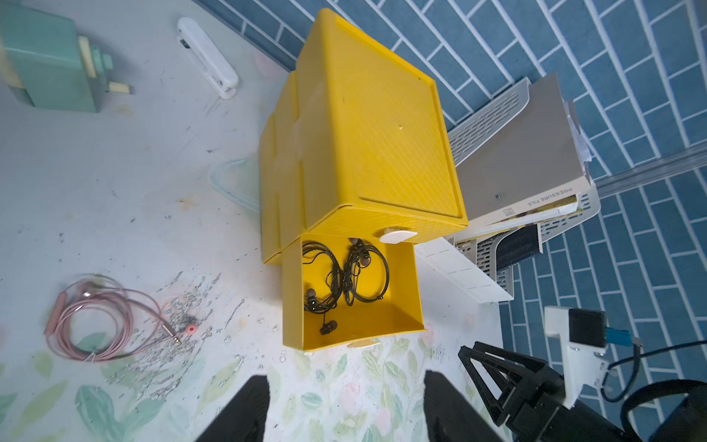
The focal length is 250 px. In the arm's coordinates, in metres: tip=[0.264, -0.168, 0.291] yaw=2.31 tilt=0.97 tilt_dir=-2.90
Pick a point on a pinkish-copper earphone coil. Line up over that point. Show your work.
Pinkish-copper earphone coil: pixel (91, 317)
Going straight down, the gripper lands at: (217, 345)
Gap right in the image ≈ -0.125 m
Gap up in the image ≈ 0.030 m
Image right, in the arm's axes = (cos(yaw), sin(yaw)) = (cos(2.31), sin(2.31)) = (-0.674, 0.739)
Image up, in the arm's axes = (-sin(yaw), cos(yaw)) = (-0.739, -0.674)
Move = gap right × image right + gap up × image up = -0.125 × (-0.674, 0.739) + 0.030 × (-0.739, -0.674) = (0.062, -0.113) m
Goal = tip + move = (0.264, -0.168) + (0.062, -0.113) = (0.326, -0.281) m
Length of the move = √(0.062² + (-0.113)²) = 0.129 m
Already lined up (within 0.02 m)? 0.129 ≥ 0.02, so no
